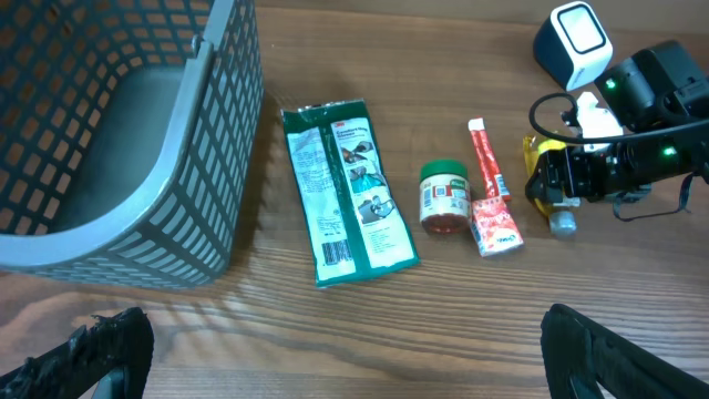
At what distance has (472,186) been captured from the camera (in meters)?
0.54

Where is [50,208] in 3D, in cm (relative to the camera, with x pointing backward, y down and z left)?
(-45.6, 1.1, 39.1)

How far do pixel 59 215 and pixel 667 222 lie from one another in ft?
2.79

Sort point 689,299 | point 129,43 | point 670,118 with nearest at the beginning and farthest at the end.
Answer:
point 670,118 < point 689,299 < point 129,43

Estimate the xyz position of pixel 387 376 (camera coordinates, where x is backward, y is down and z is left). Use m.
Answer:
(-0.425, 0.209, -0.037)

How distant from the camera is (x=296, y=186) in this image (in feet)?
1.75

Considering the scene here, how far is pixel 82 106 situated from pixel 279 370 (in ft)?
1.51

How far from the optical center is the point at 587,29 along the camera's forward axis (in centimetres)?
59.6

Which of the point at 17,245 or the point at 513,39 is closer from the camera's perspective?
the point at 17,245

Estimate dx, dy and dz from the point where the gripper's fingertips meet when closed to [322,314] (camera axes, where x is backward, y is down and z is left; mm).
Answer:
(-359, 110, 40)

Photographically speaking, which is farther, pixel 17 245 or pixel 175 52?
pixel 175 52

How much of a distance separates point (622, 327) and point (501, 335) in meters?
0.16

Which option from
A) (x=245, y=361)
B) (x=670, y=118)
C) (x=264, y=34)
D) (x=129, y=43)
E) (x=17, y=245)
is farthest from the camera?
(x=264, y=34)

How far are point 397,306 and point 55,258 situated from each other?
0.36 m

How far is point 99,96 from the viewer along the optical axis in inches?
20.97

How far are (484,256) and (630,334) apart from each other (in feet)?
0.66

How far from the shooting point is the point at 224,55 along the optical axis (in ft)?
0.99

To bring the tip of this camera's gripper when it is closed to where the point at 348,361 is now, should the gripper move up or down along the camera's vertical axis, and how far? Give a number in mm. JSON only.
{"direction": "down", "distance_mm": 160}

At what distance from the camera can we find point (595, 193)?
0.43 m

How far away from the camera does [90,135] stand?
517 mm

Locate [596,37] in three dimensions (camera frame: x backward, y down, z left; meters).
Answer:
(-0.596, -0.274, -0.404)

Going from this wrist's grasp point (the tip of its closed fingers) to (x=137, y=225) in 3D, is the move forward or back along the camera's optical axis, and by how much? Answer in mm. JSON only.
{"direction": "forward", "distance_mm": 104}

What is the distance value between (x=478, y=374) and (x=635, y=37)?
0.72 m

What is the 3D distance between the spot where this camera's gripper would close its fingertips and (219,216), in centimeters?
31.9

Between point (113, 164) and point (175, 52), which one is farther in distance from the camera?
point (175, 52)

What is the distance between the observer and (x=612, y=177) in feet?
1.32

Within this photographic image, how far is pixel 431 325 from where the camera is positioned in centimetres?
45.2
